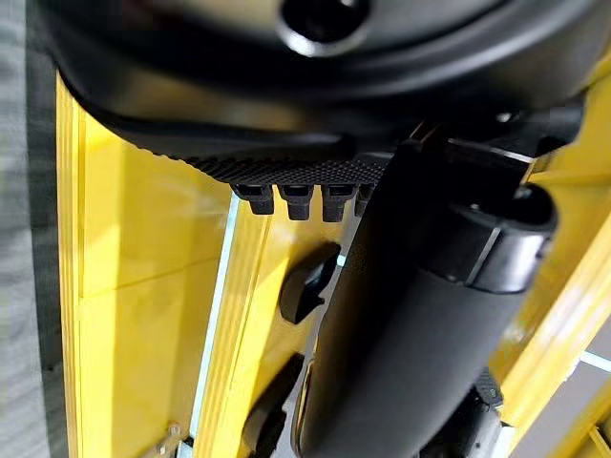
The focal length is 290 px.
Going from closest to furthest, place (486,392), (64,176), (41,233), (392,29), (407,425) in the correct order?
(392,29), (407,425), (486,392), (64,176), (41,233)

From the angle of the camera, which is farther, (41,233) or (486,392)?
(41,233)

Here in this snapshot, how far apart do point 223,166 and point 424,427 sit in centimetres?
8.5

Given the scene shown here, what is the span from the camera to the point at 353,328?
0.07 m

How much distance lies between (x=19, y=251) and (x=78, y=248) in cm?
19.7

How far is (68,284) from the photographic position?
60.6 centimetres

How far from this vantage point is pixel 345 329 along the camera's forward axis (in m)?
0.07

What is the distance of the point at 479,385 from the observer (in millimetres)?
224

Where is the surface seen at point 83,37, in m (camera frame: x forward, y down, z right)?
(0.043, -0.031, -0.036)

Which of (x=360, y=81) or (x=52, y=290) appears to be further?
(x=52, y=290)

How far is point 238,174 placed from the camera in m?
0.09

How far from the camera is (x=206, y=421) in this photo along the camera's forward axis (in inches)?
21.04

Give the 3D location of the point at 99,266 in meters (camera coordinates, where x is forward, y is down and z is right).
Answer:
(0.623, 0.055, -0.472)

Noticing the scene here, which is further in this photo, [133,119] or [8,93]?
[8,93]

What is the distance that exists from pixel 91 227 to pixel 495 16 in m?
0.72

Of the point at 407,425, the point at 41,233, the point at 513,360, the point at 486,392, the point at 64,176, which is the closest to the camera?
the point at 407,425

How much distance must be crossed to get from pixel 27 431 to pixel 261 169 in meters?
1.16

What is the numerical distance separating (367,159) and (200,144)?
39 mm

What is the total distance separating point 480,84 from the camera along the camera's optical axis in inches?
1.78

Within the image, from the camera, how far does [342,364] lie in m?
0.07

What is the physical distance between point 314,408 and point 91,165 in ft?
2.15

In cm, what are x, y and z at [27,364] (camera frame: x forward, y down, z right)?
(71.9, 31.3, -73.7)

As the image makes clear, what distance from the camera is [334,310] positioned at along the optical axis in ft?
0.24
